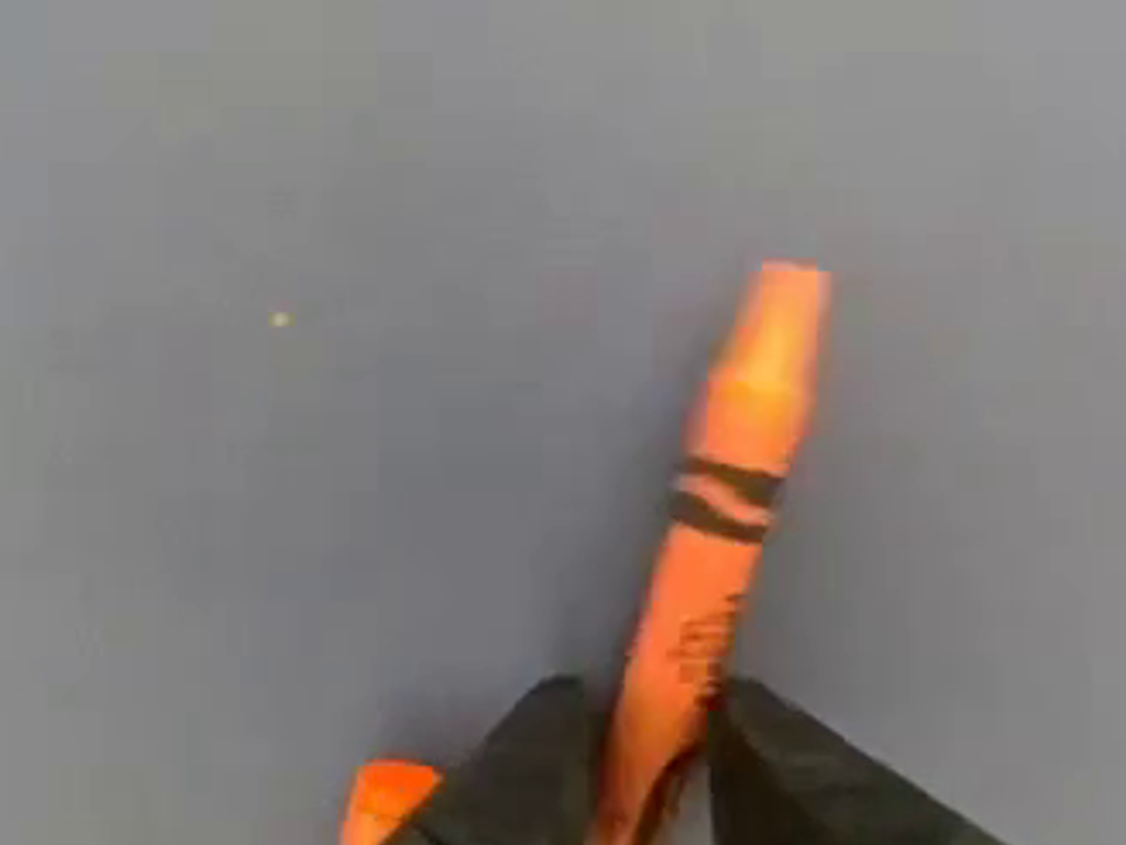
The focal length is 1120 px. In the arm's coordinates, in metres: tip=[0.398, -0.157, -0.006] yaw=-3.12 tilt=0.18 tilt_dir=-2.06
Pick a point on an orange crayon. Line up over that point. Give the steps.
Orange crayon: pixel (753, 417)
Going straight down, the gripper lands at: (646, 742)
Gap right in the picture ≈ 0.008 m
Gap up in the picture ≈ 0.032 m
Picture right, in the arm's axes = (cos(yaw), sin(yaw)) = (cos(-3.12), sin(-3.12)) = (-1.000, -0.022)
Picture up, in the arm's axes = (-sin(yaw), cos(yaw)) = (0.022, -1.000)
Move = gap right × picture right + gap up × picture up = 0.008 × (-1.000, -0.022) + 0.032 × (0.022, -1.000) = (-0.007, -0.032) m
Goal = tip + move = (0.398, -0.157) + (-0.007, -0.032) = (0.391, -0.189) m
Distance to move = √((-0.007)² + (-0.032)²) = 0.033 m
Already lined up (within 0.02 m)? 0.033 ≥ 0.02, so no
